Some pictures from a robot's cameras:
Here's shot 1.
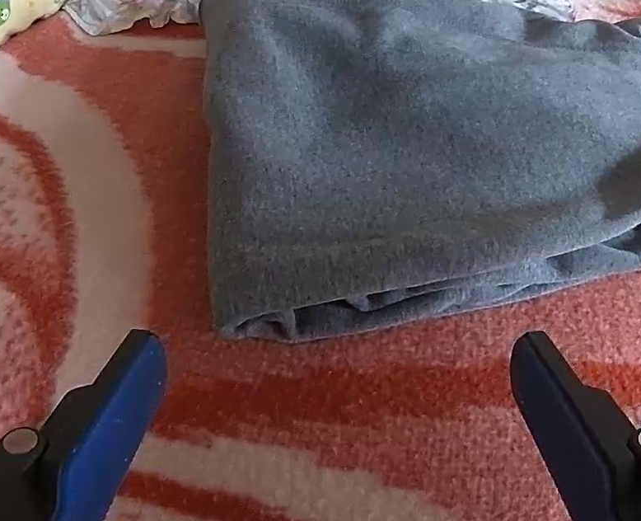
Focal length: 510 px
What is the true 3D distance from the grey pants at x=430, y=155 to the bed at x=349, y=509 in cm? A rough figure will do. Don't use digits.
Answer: seventeen centimetres
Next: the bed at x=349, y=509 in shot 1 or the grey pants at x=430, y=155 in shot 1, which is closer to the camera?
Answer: the bed
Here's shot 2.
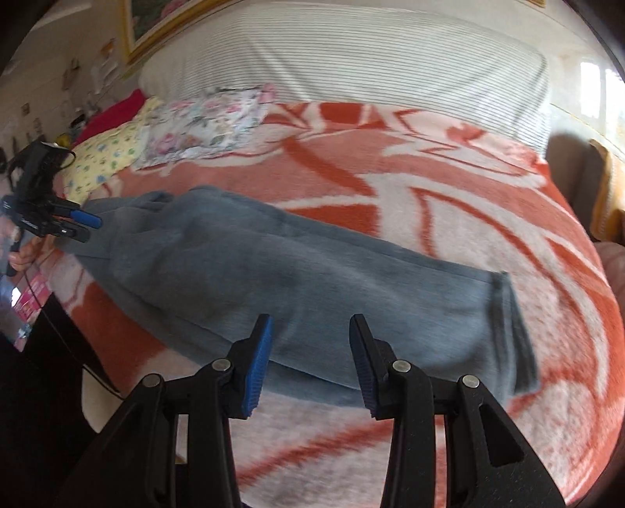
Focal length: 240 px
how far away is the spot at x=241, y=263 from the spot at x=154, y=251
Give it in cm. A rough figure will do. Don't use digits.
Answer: thirteen centimetres
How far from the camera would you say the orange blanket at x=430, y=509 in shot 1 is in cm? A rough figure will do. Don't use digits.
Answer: nineteen centimetres
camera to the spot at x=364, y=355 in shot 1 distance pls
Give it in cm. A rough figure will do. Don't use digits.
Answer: twenty-three centimetres
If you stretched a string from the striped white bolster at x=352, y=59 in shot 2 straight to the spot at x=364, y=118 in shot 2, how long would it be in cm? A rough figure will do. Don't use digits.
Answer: seventeen centimetres
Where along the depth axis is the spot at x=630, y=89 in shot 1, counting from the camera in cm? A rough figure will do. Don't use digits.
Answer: twenty-six centimetres
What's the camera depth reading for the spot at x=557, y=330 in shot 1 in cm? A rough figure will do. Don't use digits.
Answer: twenty-three centimetres
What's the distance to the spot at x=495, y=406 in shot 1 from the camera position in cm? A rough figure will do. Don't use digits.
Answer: twenty-one centimetres
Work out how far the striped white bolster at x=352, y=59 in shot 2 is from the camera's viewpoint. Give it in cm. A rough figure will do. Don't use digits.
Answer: forty-four centimetres
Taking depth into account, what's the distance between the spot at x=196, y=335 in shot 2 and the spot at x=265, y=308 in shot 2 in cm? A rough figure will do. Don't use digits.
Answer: seven centimetres
